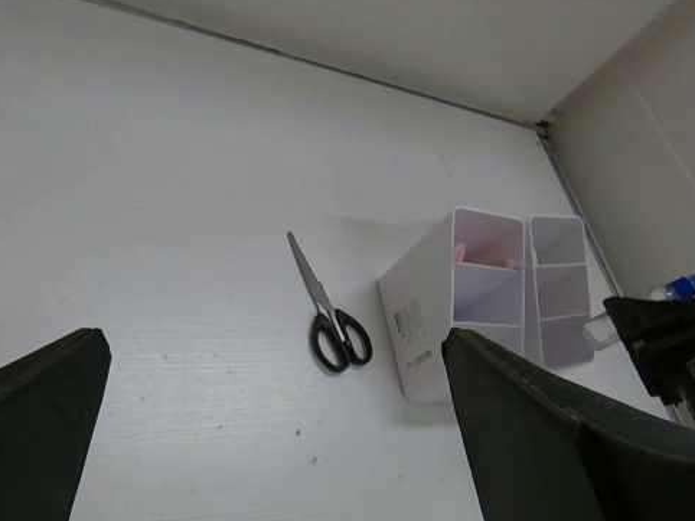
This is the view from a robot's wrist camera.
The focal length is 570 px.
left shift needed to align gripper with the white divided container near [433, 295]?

No.

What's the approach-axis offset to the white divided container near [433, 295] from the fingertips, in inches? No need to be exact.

9 inches.

